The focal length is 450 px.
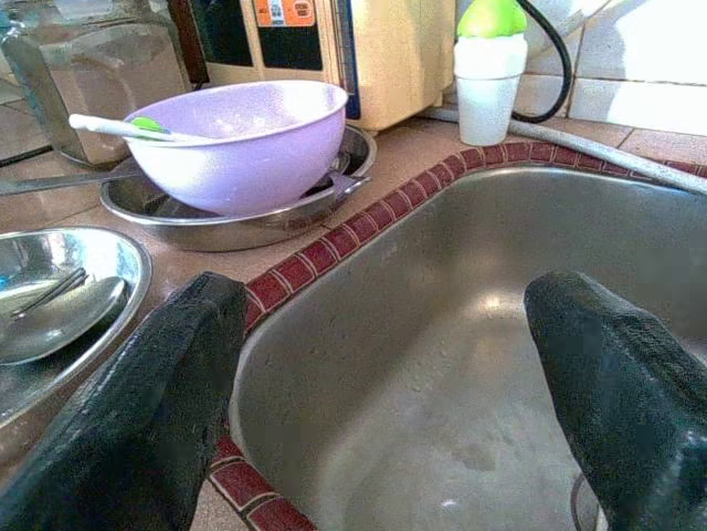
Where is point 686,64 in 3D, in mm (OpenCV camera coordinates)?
(240, -139, 319)

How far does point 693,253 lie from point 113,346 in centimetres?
33.1

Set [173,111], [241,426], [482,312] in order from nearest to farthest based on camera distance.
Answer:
1. [241,426]
2. [173,111]
3. [482,312]

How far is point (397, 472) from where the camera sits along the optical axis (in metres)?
0.28

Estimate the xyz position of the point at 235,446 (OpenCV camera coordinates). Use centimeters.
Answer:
(-4.3, 6.9, 16.3)

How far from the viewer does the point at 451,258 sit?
33.6 cm

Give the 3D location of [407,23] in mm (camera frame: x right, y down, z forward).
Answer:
(40, -171, 323)

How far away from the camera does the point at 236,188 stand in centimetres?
23.9

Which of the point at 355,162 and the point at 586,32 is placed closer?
the point at 355,162

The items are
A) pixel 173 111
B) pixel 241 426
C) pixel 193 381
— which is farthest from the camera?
pixel 173 111

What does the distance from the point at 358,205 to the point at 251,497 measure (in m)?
0.18

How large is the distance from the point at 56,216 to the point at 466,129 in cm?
30.9

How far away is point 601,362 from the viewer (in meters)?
0.07

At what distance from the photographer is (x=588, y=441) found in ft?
0.25

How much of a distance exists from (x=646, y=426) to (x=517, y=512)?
243 mm

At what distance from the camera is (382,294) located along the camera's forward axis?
288mm

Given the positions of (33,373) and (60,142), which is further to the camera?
(60,142)

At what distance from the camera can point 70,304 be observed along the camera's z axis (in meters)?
0.21

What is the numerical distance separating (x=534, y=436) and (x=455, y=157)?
0.662 ft

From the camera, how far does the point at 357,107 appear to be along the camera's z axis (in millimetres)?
330

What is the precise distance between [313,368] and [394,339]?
0.274ft

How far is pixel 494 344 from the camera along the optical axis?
349mm
